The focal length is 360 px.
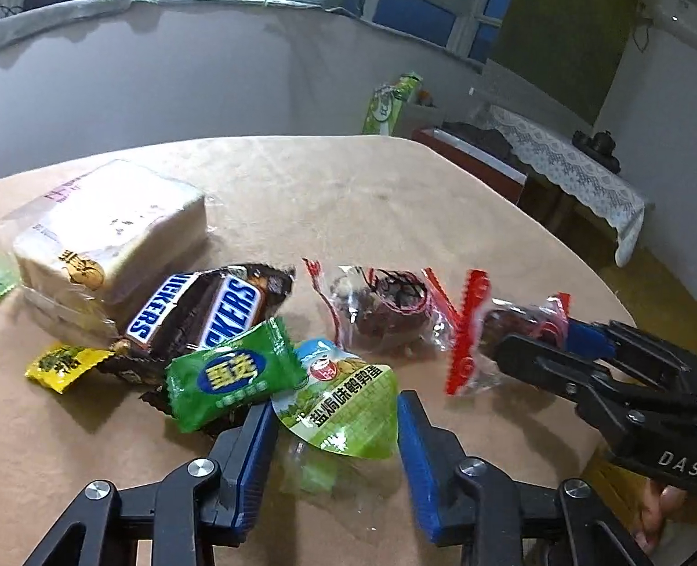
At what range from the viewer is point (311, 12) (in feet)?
2.094

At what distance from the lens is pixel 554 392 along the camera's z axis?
0.124m

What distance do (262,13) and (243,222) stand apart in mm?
653

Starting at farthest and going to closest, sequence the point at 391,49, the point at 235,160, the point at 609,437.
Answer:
1. the point at 391,49
2. the point at 235,160
3. the point at 609,437

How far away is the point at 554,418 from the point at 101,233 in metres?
0.256

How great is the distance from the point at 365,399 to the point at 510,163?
1.078 meters

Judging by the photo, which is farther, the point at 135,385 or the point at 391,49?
the point at 391,49

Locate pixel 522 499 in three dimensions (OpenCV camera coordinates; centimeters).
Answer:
(4.2, 5.0, 6.6)

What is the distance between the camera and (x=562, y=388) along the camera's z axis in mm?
121

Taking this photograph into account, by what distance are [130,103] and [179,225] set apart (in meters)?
0.602

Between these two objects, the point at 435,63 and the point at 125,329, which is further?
the point at 435,63

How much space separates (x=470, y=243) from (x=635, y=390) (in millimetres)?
209

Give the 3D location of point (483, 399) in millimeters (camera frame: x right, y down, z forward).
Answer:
(70, 59, 166)

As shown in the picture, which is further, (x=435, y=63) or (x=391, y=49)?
(x=435, y=63)

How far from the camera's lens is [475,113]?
1.159m

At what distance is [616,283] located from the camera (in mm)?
1215

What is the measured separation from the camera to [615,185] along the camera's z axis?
85.5cm

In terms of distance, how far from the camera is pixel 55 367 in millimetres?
102

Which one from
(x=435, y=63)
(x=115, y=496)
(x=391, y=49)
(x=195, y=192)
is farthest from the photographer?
(x=435, y=63)

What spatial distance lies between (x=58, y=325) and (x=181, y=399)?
0.095 meters

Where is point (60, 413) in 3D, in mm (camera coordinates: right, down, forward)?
(-116, 50, 100)

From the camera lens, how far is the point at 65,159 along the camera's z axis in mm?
520

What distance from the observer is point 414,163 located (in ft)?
1.382
